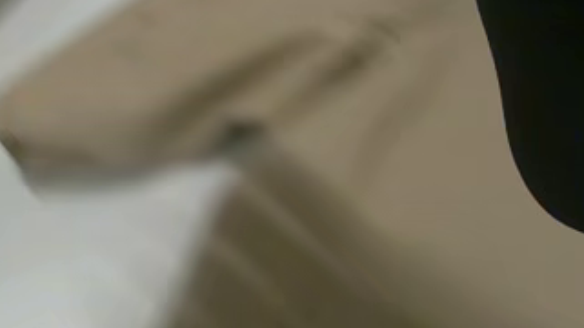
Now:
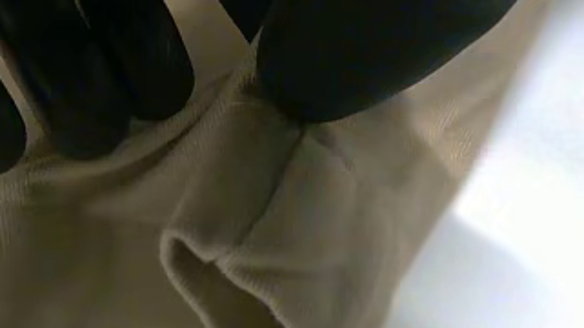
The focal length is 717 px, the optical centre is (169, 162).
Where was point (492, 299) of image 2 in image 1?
out of view
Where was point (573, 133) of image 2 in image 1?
out of view
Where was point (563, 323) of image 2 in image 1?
out of view
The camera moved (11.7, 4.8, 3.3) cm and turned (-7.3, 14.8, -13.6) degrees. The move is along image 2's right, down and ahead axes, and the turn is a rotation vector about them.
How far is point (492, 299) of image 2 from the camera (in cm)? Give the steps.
In image 1: out of view, so can't triangulate
Depth by eye ≈ 20.8 cm
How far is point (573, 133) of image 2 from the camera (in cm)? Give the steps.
In image 1: out of view, so can't triangulate
Depth by eye ≈ 22.2 cm
